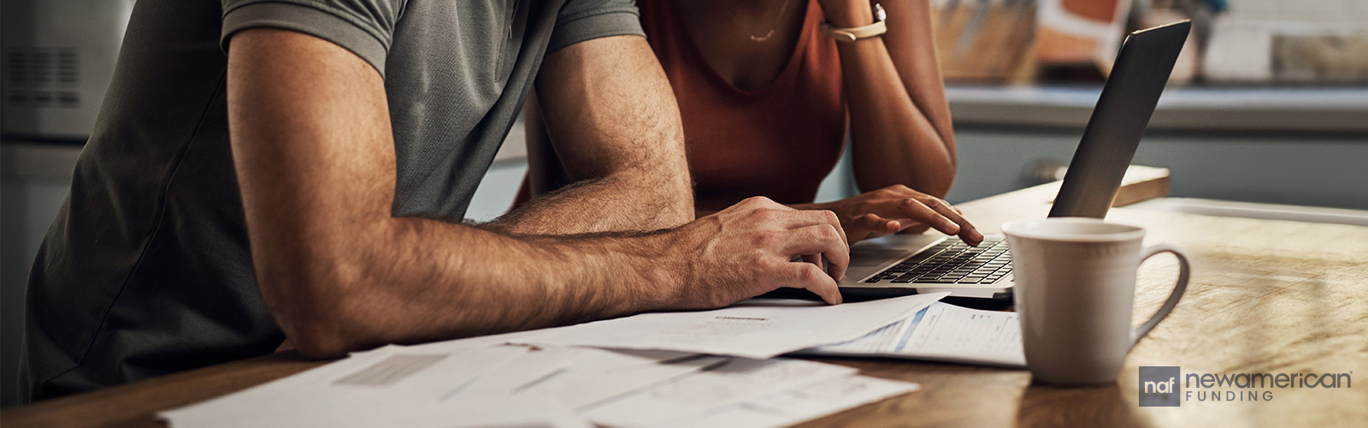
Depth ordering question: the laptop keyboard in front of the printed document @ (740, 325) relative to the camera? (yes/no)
No

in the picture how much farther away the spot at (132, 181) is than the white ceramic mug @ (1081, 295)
30 centimetres

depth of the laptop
105 centimetres

